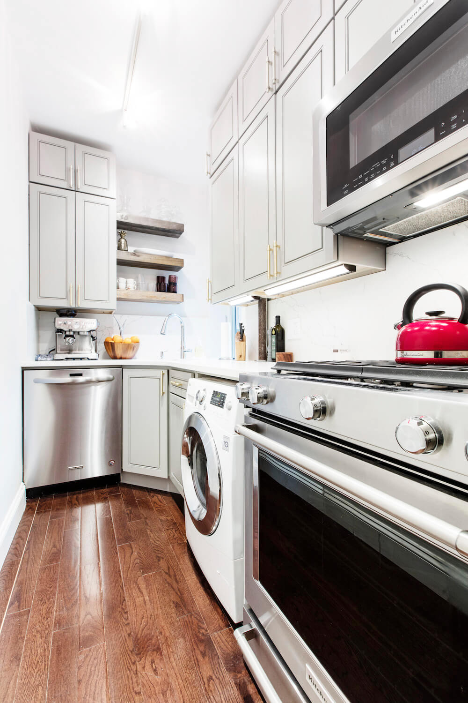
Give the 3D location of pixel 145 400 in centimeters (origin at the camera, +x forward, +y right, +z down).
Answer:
(240, -64, 35)

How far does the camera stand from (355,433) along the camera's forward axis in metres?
0.62

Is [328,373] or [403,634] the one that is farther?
[328,373]

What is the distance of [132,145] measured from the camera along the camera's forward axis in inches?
112

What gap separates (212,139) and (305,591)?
8.79 feet

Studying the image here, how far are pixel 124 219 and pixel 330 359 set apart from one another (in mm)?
2286

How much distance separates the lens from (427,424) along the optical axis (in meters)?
0.48

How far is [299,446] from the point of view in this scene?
788 mm

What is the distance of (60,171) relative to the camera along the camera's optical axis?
8.72ft

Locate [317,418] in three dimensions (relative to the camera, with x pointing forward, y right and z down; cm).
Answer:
(70, 17, 14)

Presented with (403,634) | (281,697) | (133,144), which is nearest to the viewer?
(403,634)

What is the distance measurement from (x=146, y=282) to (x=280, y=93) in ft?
6.77

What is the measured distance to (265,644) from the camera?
0.92m

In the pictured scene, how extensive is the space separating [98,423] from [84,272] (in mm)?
1236

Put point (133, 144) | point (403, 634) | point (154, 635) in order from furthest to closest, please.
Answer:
point (133, 144), point (154, 635), point (403, 634)

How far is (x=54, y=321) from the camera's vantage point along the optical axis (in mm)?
2693

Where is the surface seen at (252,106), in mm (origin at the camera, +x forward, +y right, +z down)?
(1864, 104, -1378)

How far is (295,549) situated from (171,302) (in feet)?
9.06

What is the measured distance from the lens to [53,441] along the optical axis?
2316 mm

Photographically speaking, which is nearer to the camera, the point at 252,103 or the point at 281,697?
the point at 281,697

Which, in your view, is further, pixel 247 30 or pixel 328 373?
pixel 247 30

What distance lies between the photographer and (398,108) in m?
0.96

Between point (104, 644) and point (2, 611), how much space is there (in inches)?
18.4
